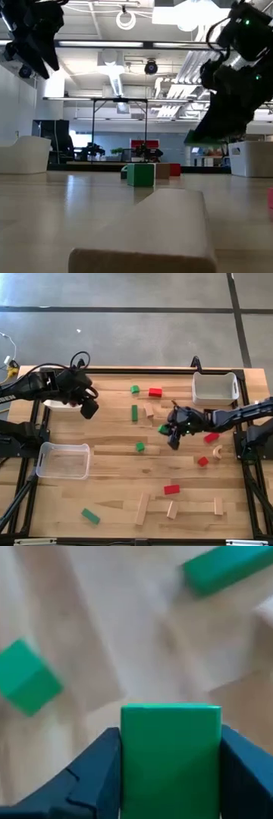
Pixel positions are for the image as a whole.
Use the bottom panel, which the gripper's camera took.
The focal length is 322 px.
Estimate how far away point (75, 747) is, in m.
0.190
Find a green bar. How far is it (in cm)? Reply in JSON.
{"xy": [237, 557], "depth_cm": 21.3}
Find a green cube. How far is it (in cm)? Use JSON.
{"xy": [22, 677], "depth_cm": 18.4}
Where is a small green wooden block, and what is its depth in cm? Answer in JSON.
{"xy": [171, 767], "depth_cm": 9.1}
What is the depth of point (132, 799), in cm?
9.3
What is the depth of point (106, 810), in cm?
7.4
